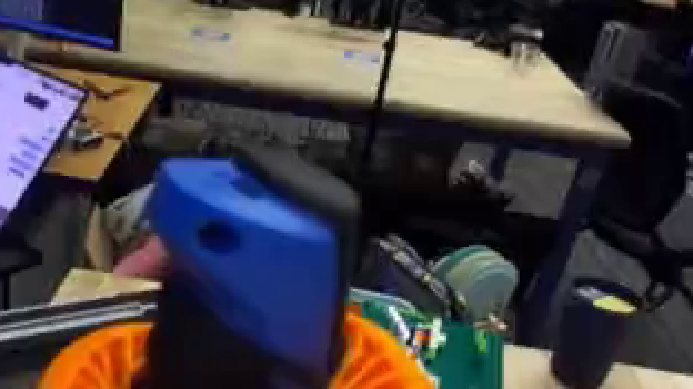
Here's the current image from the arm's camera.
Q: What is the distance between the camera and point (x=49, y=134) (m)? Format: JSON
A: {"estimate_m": 0.96}
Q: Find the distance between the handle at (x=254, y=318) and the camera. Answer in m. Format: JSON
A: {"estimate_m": 0.11}
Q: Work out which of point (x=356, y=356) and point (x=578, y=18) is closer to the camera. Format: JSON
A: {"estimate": "point (x=356, y=356)"}
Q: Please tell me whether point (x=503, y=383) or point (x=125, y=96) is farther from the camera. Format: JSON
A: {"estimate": "point (x=125, y=96)"}
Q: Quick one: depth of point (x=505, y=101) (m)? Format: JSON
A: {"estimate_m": 2.11}
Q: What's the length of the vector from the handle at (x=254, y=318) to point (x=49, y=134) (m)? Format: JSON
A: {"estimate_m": 0.92}
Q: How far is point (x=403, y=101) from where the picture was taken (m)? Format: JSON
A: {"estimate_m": 2.00}
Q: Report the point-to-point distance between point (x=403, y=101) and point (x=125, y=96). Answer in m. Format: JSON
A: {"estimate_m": 0.67}
